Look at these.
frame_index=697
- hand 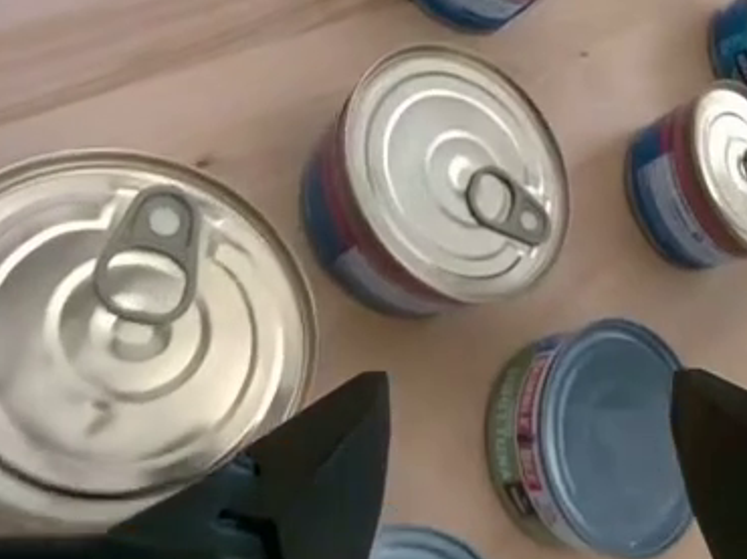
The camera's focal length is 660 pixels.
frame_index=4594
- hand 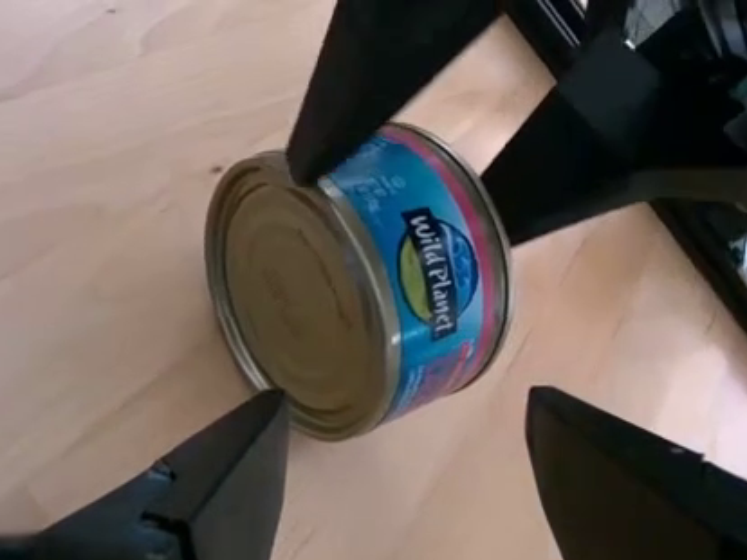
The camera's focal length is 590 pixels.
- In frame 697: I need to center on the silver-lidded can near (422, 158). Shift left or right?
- I'd say left.
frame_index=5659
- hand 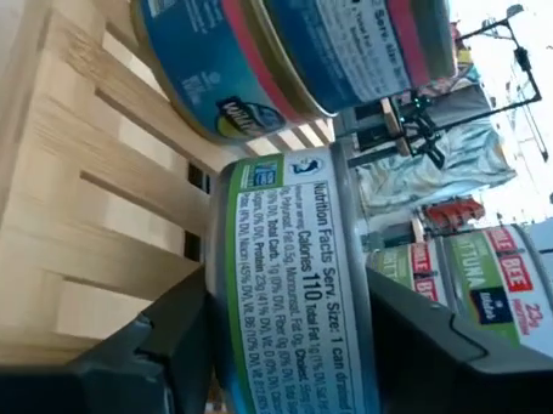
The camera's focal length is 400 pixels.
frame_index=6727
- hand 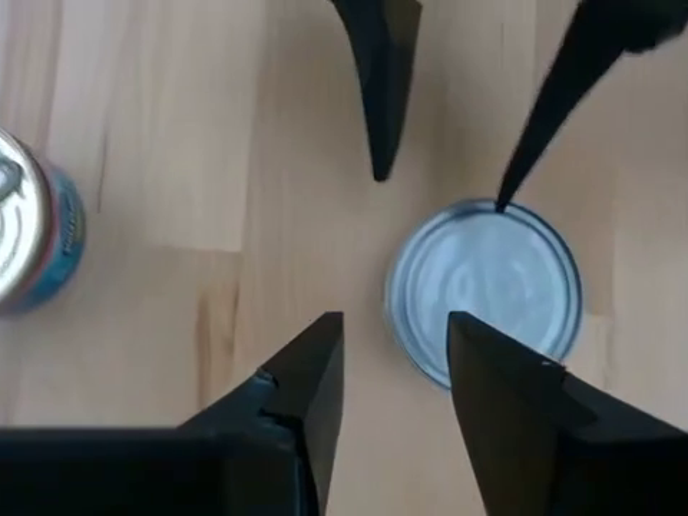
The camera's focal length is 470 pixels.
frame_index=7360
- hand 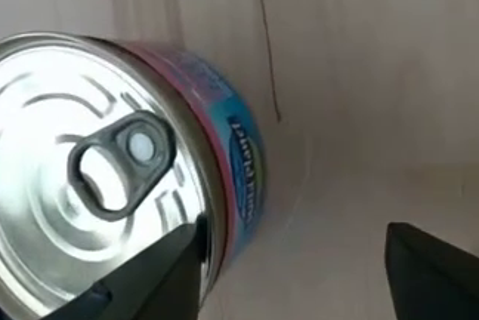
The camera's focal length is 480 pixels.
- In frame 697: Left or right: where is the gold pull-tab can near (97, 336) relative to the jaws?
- Hmm, left.
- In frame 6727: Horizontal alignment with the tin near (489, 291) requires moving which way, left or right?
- The tin near (489, 291)? right.
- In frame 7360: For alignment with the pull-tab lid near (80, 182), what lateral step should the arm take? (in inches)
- Around 2 inches left.
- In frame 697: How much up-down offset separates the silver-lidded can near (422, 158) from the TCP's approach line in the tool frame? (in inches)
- That's 1 inch up, gripper frame.
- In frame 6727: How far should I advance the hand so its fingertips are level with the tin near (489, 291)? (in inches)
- 4 inches or so.
